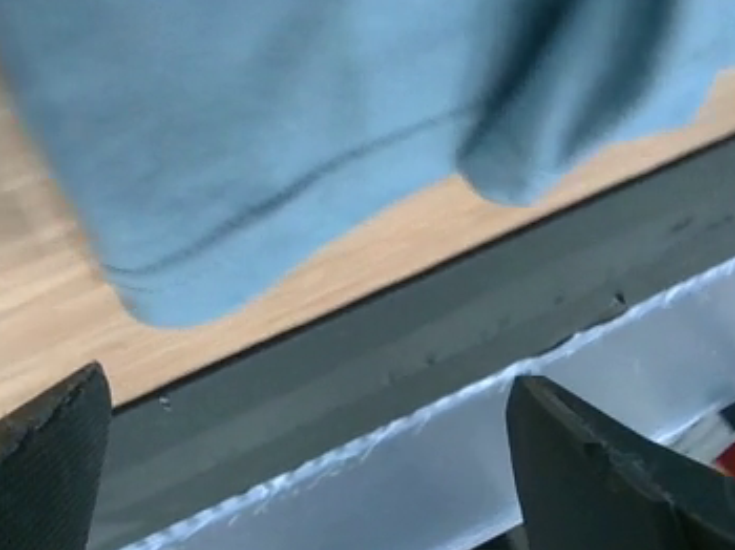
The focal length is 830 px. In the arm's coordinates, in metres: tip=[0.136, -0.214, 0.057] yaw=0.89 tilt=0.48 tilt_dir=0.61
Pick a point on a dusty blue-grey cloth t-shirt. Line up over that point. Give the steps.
Dusty blue-grey cloth t-shirt: at (280, 1)
Where the gripper would land: (229, 227)
Error right in the picture ≈ 0.017 m
Error up in the picture ≈ 0.042 m
Picture right, in the arm's axes = (cos(yaw), sin(yaw)) = (cos(0.89), sin(0.89)) = (0.629, 0.777)
Picture up, in the arm's axes = (-sin(yaw), cos(yaw)) = (-0.777, 0.629)
Move = error right · picture right + error up · picture up = 0.017 · (0.629, 0.777) + 0.042 · (-0.777, 0.629) = (-0.022, 0.040) m
New position = tip + move = (0.136, -0.214) + (-0.022, 0.040) = (0.114, -0.174) m
Distance to move = √((-0.022)² + 0.040²) = 0.046 m
Lined up already (within 0.02 m)? 0.046 ≥ 0.02, so no
